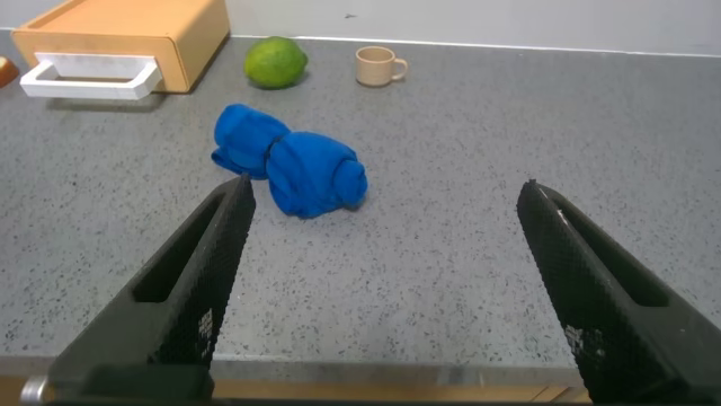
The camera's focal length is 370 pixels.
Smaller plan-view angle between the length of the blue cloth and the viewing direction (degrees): 59
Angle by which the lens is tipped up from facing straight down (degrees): 45
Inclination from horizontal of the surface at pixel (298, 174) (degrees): 53
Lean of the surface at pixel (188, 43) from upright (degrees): 1
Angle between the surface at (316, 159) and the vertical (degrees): 68
